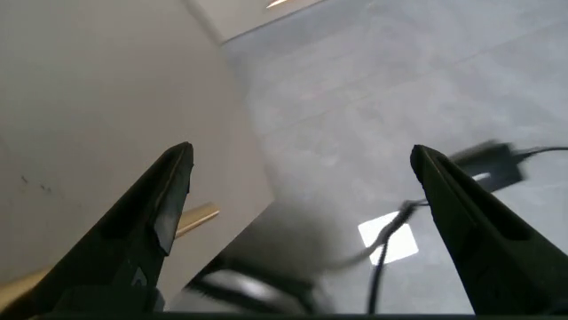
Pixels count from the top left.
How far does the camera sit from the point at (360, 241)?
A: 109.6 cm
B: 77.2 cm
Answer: B
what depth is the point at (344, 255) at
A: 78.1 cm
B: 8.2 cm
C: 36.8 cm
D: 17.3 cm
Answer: A
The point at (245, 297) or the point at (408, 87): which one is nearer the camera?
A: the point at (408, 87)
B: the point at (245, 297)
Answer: B
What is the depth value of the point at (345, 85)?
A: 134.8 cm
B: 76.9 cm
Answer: B
